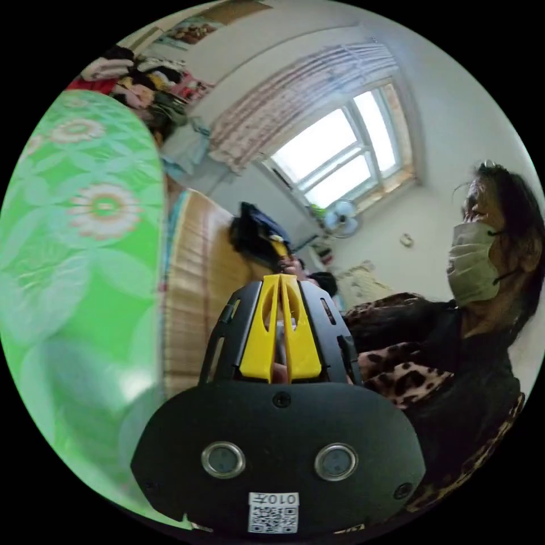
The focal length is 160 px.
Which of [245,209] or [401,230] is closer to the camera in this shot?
[245,209]

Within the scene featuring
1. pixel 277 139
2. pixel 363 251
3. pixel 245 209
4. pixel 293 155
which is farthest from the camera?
pixel 363 251

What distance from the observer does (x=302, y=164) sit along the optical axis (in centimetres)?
236.4

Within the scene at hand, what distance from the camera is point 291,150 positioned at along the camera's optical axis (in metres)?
2.096

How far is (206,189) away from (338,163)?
236.8cm

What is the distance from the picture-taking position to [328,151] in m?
2.226

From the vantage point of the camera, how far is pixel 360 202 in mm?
2964

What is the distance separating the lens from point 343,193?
291.5 cm

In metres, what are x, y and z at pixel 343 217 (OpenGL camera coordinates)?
(1.131, 0.987, -2.345)

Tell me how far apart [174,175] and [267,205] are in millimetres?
1513

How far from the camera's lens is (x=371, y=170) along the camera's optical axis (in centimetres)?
252.3

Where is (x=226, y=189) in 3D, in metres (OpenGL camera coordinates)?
(-0.694, 1.290, -2.041)

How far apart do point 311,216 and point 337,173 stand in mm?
1043

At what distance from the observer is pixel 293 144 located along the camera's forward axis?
6.606ft

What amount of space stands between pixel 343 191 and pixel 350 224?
1.112m

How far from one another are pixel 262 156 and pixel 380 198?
2.658m

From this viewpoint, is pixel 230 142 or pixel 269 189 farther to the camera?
pixel 269 189

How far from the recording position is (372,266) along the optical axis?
286.4 centimetres

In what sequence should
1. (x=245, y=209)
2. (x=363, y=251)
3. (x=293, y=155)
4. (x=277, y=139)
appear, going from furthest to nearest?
(x=363, y=251) → (x=293, y=155) → (x=277, y=139) → (x=245, y=209)

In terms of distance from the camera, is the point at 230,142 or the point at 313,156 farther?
the point at 313,156

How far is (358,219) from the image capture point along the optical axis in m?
2.309

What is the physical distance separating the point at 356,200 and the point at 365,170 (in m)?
0.732

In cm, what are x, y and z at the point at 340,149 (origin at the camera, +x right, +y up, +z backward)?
(122.5, 239.1, -222.6)
